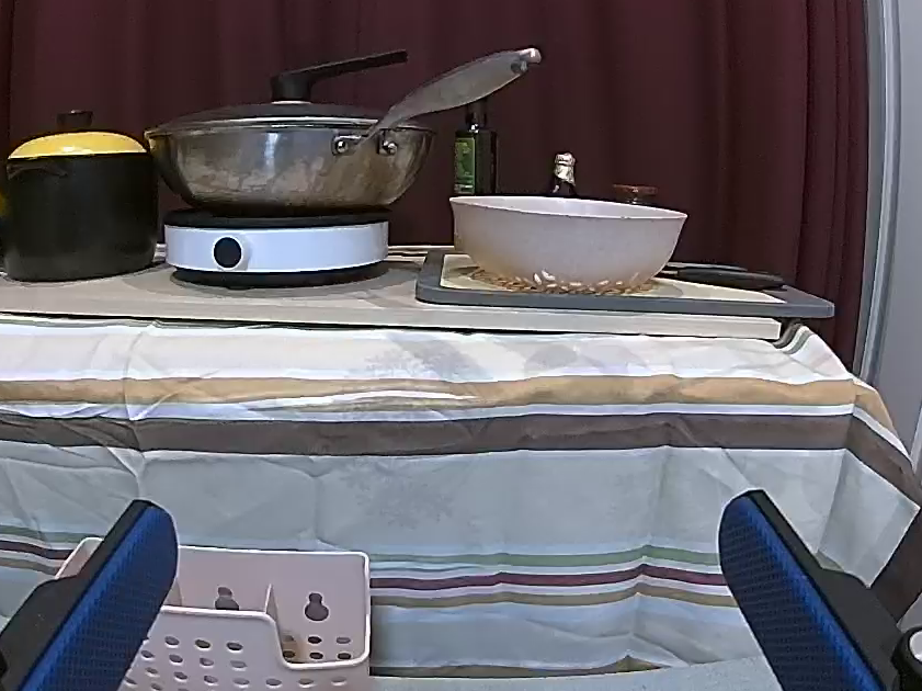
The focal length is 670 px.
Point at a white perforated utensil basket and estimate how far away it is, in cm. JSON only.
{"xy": [249, 675], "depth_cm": 32.9}
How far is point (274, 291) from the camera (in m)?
0.636
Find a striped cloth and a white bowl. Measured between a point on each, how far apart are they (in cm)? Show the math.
Striped cloth: pixel (528, 491), depth ≈ 52.1 cm
White bowl: pixel (541, 245), depth ≈ 57.0 cm
Gap across the image ≈ 20.2 cm
Depth gap = 57.0 - 52.1 = 4.9 cm
Total distance = sqrt(gap across the image^2 + depth gap^2) = sqrt(20.2^2 + 4.9^2) = 20.8 cm
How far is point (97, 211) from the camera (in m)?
0.682
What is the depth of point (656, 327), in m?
0.566
